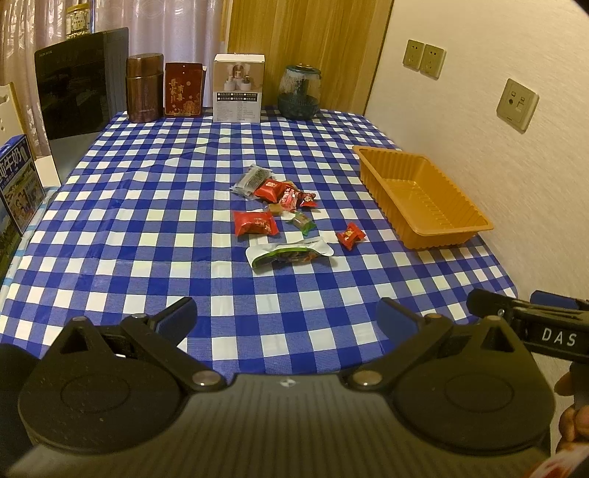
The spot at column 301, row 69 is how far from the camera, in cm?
about 68.1 centimetres
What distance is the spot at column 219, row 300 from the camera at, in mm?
about 319 millimetres
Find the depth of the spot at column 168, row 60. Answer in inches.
about 51.1 inches
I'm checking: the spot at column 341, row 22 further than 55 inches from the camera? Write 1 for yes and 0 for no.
0
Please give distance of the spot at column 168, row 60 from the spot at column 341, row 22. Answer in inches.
about 44.9 inches
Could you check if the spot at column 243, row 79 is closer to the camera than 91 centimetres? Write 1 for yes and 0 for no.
1
